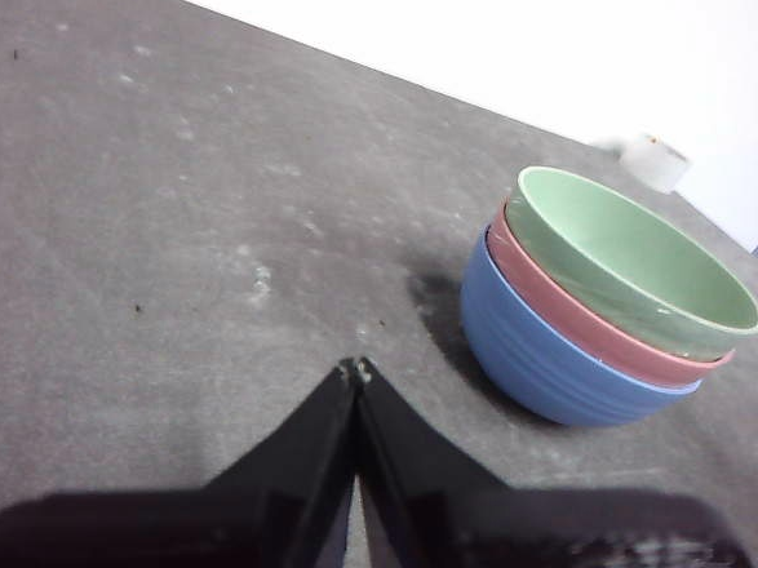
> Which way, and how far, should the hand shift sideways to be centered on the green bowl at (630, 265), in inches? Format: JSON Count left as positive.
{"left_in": -7.4}
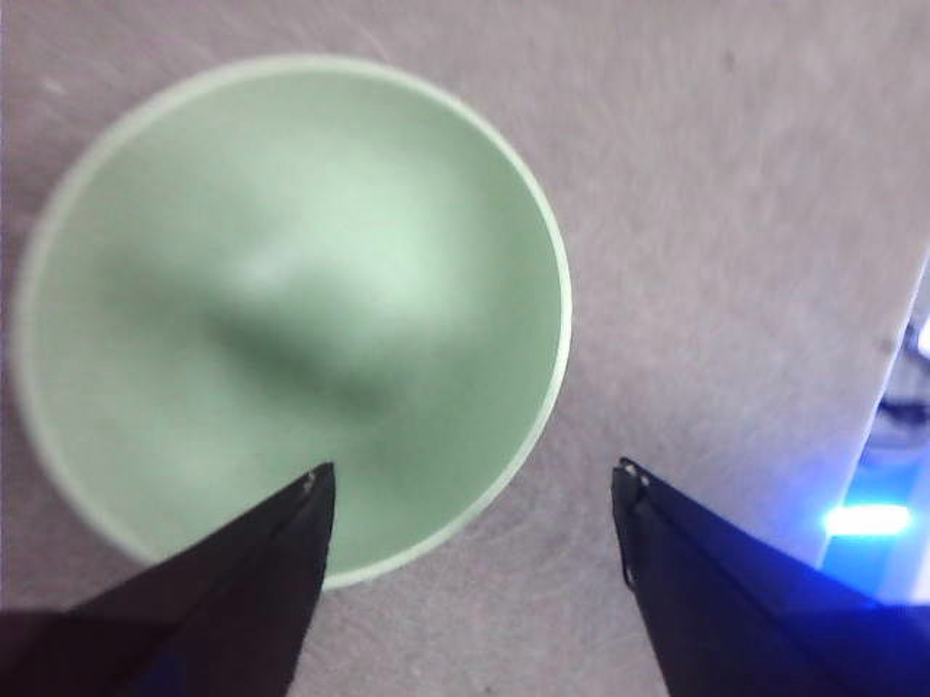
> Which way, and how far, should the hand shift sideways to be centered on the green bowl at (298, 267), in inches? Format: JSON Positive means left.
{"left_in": 2.9}
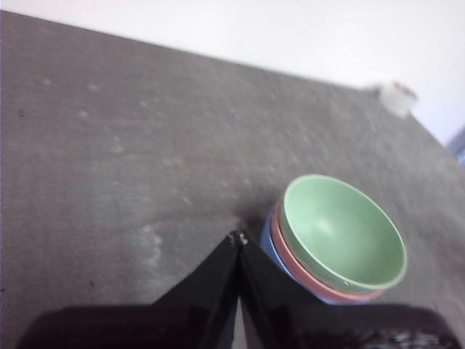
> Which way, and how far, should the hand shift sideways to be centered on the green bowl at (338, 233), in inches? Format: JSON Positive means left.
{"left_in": -5.4}
